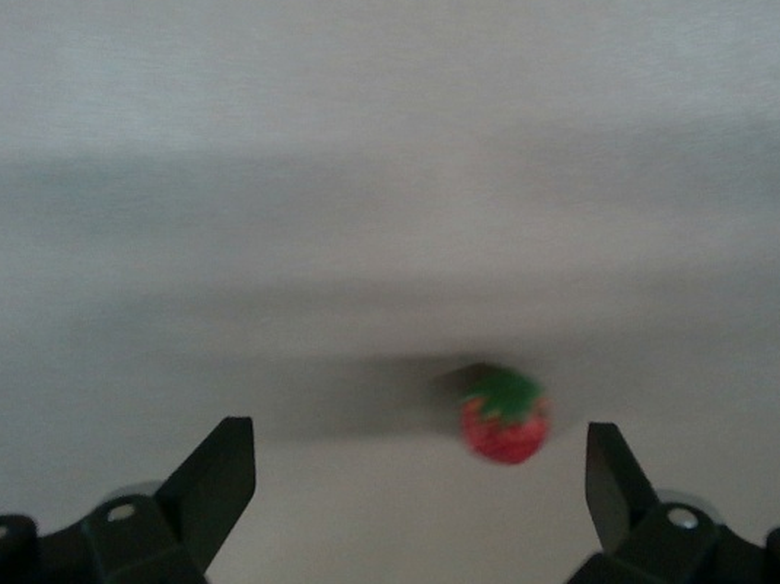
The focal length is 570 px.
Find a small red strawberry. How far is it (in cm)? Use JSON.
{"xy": [505, 409], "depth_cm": 18.8}
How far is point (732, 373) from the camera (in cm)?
20.9
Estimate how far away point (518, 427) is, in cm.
18.6
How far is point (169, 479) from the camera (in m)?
0.117
